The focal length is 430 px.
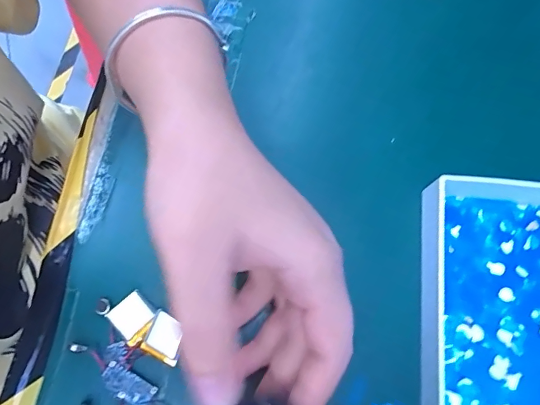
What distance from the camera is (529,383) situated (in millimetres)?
229

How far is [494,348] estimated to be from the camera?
0.768 feet

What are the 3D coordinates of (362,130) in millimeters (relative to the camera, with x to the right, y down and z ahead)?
(131, -103, 623)

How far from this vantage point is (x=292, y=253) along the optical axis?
0.164 meters

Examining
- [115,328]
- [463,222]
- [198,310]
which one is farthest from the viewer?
[463,222]

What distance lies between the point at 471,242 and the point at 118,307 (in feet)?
0.658

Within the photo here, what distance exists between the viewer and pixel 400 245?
2.063 ft

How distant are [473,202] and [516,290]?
0.176 feet

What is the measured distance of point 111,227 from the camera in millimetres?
249

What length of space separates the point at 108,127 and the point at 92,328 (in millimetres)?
118

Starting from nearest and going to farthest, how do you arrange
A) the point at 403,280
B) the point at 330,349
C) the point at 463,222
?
the point at 330,349
the point at 463,222
the point at 403,280

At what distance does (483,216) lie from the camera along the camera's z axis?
0.257 metres

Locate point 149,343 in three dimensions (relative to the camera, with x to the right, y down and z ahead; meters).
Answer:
(-0.062, 0.072, 0.219)

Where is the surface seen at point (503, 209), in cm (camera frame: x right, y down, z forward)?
(13.6, 0.4, 25.9)

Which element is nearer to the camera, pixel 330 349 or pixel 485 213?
pixel 330 349

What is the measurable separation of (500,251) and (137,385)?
211 millimetres

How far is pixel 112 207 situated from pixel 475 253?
21.2 centimetres

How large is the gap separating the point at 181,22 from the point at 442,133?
430 mm

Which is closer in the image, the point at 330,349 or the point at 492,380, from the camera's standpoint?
the point at 330,349

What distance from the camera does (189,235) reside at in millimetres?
151

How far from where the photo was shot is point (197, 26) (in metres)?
0.203

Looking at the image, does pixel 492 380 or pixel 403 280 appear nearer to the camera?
pixel 492 380

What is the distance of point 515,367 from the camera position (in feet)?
0.759
